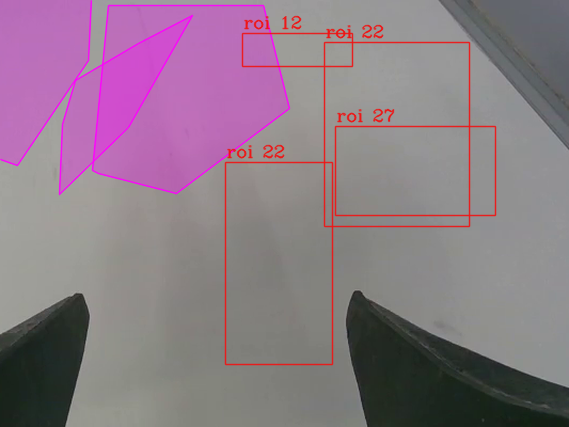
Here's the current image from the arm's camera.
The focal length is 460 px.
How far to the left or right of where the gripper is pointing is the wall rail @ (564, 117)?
right: 0.228 m
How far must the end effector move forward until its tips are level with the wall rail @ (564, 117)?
0.176 m
